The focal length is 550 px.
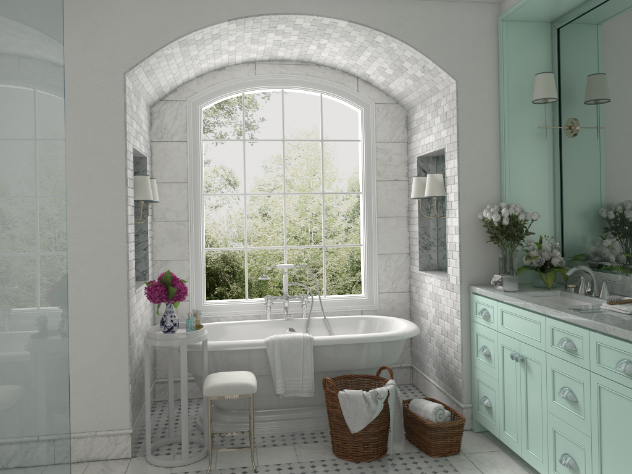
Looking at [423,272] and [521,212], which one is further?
[423,272]

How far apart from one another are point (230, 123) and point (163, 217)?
17.8 feet

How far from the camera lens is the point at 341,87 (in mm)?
5384

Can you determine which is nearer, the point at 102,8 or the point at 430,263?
the point at 102,8

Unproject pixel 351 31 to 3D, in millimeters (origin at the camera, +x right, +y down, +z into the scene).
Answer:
(282, -1451, 4341)

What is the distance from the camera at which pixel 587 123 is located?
395 centimetres

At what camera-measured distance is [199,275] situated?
16.9ft

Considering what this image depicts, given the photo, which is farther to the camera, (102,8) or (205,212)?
(205,212)

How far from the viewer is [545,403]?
3.27 metres

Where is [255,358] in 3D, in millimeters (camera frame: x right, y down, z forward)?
(-468, 1115, 4209)

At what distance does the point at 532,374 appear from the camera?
3.42 metres

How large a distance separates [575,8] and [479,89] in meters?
0.87

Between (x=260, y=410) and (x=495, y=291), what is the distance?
81.5 inches

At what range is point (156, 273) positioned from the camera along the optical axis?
5.11 metres

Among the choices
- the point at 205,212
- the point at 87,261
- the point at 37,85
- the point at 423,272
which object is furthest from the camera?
the point at 205,212

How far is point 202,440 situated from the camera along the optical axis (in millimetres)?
4097

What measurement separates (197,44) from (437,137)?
213 centimetres

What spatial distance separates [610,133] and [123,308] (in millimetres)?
3598

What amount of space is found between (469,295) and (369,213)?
1.46m

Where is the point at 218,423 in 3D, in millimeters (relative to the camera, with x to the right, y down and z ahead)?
(-770, 1650, 4303)

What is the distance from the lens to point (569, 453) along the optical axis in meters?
3.06

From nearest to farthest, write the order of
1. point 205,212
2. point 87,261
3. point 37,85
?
point 37,85
point 87,261
point 205,212

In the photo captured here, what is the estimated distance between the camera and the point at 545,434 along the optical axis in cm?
327
